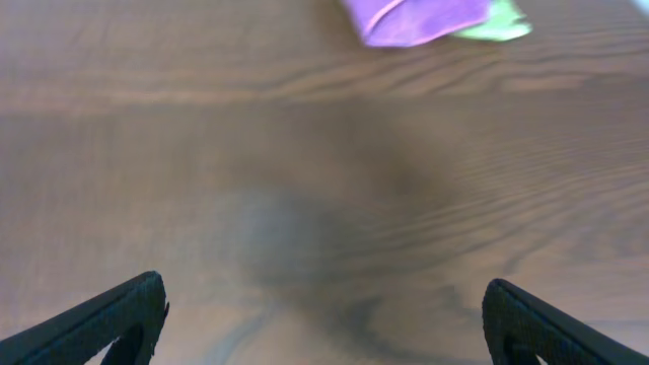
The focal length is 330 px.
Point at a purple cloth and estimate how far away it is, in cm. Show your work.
Position in the image: (398, 23)
Edges: (355, 23), (478, 23)
Apparent size = 478 - 355 = 123 px
Real size: about 12.9 cm
Distance = focal length * real size / apparent size = 330 * 12.9 / 123 = 34.6 cm
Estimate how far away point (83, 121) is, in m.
0.27
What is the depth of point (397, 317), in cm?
22.6
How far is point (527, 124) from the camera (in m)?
0.32
